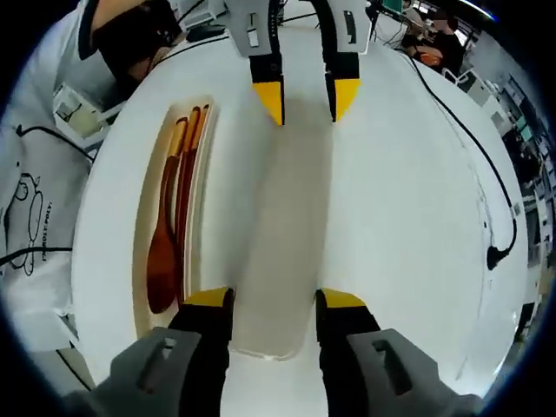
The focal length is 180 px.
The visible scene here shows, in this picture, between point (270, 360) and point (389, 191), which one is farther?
point (389, 191)

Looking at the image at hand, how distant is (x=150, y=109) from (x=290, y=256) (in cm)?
25.9

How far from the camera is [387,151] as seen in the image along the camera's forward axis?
159 mm

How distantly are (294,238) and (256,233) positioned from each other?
0.092ft

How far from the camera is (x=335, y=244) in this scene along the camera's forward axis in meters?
0.133

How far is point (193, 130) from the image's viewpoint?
6.09 inches

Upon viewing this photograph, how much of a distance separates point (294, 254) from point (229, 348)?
9.2 centimetres

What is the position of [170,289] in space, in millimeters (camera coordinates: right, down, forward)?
(-78, 61, 110)

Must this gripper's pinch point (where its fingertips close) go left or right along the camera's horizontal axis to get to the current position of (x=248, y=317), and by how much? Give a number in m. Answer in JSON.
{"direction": "left", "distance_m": 0.032}

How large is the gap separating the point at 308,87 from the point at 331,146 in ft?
0.317

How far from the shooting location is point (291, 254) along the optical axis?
13.1 centimetres

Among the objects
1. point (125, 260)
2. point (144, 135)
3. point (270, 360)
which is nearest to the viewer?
point (270, 360)

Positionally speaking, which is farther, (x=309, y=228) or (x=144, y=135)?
(x=144, y=135)

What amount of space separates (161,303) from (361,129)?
244mm

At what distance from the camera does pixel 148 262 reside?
4.62 inches

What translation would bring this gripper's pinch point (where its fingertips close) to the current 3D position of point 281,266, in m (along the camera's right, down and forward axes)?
(-0.008, -0.013, 0.000)

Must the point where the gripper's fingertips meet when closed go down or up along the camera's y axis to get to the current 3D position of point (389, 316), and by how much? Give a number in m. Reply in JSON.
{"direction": "down", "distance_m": 0.036}

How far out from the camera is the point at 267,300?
0.120 metres

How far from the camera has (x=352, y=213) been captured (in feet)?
0.458

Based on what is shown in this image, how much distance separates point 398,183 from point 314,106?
0.120 meters

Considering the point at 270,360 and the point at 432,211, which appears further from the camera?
the point at 432,211

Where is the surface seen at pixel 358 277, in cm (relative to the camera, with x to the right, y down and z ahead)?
(6.3, 5.4, 12.4)

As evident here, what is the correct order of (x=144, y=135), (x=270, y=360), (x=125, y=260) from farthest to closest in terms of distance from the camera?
(x=144, y=135), (x=125, y=260), (x=270, y=360)

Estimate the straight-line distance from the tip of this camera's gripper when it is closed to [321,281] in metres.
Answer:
0.022

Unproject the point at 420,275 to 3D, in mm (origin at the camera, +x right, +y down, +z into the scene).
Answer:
(134, 63, 121)

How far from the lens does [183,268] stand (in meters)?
0.119

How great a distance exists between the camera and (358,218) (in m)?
0.138
